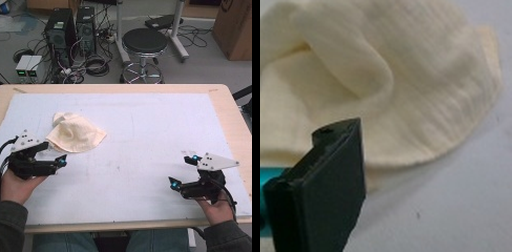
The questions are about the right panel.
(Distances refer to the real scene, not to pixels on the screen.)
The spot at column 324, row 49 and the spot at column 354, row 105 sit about 4cm from each other.
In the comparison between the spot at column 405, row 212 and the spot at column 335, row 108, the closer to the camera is the spot at column 405, row 212.
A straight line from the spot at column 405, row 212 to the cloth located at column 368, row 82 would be 8cm long.
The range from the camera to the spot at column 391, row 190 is 20cm.
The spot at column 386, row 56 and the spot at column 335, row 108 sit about 4cm from each other.
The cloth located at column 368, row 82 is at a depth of 21cm.
